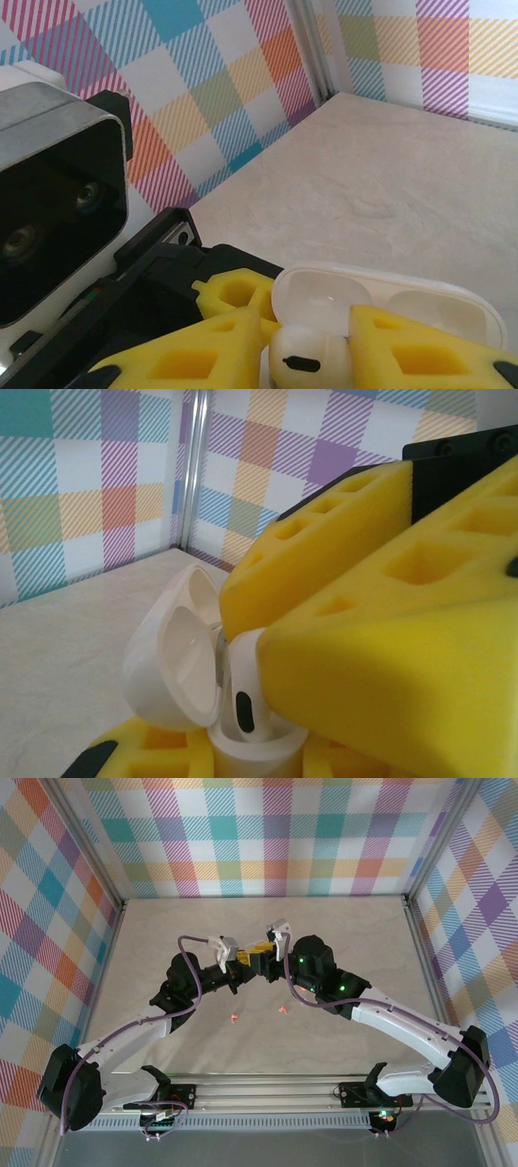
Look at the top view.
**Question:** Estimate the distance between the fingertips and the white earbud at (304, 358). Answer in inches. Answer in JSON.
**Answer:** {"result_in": 0.4}

